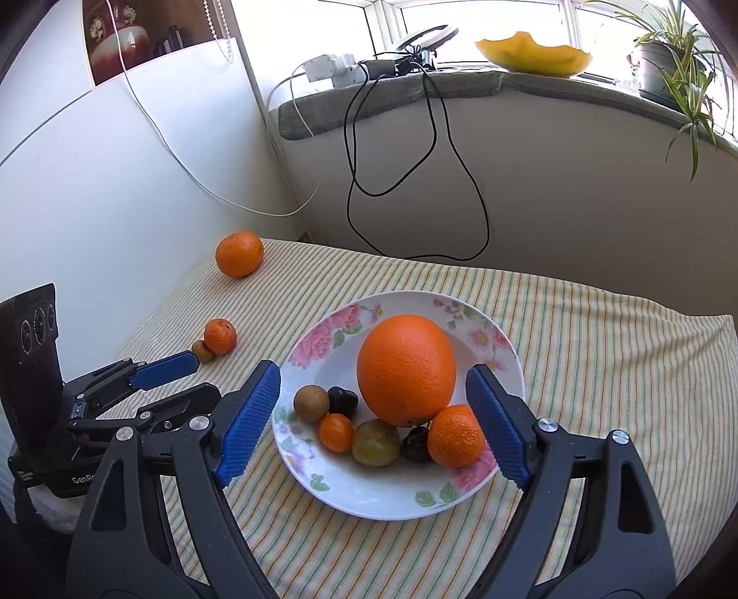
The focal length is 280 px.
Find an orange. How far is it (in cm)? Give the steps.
Location: (406, 362)
Opposite edges: (356, 370), (455, 370)
Span in the image = 455 - 356 = 99 px
Physical span ~ 5.9 cm
Depth = focal length * physical span / span in the image = 280 * 5.9 / 99 = 16.7 cm
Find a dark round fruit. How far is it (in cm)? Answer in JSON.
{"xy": [413, 448], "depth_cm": 15.1}
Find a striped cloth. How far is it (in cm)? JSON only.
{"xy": [605, 361], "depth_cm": 16.9}
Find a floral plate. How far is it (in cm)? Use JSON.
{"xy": [403, 490], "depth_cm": 13.7}
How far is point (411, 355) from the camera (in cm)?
15.5
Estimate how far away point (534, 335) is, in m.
0.210
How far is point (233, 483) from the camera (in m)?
0.167
